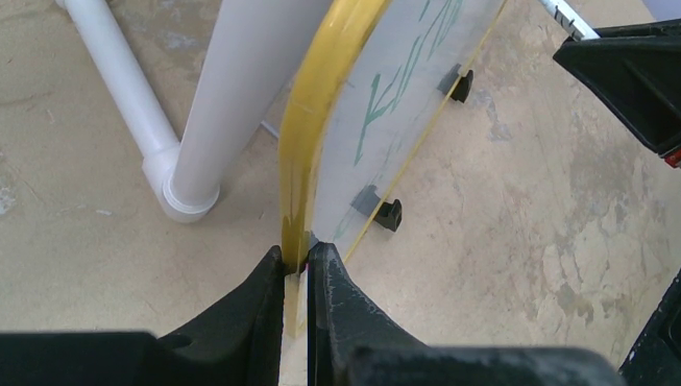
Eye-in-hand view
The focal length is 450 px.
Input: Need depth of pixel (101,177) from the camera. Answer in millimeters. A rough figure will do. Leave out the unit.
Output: 291
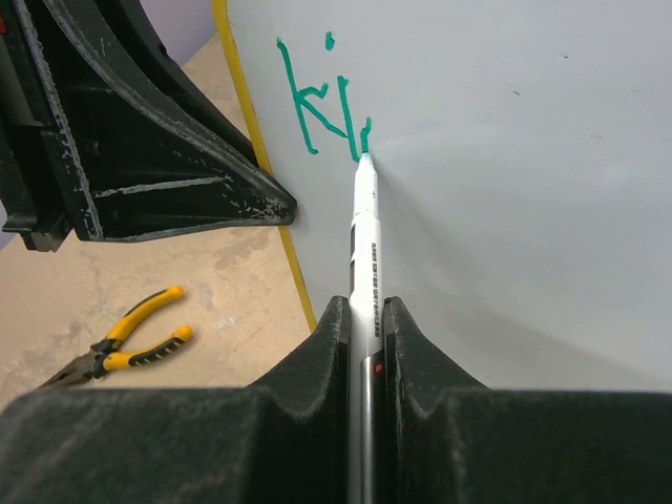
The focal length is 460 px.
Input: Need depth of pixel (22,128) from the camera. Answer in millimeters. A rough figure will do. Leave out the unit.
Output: 164
